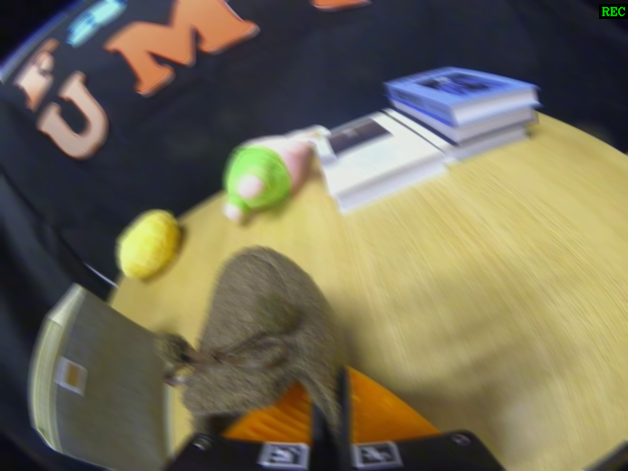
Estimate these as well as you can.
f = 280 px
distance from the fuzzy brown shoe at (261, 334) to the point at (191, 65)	761 millimetres
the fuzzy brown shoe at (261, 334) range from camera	124 millimetres
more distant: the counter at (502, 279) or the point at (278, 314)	the counter at (502, 279)
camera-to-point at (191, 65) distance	535 millimetres
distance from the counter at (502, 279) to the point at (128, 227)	1091 millimetres
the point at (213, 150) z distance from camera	714 millimetres
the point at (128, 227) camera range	871 millimetres
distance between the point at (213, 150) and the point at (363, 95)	435 millimetres
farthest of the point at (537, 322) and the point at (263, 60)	the point at (263, 60)
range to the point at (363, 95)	627 millimetres
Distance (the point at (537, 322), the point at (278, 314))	195 millimetres
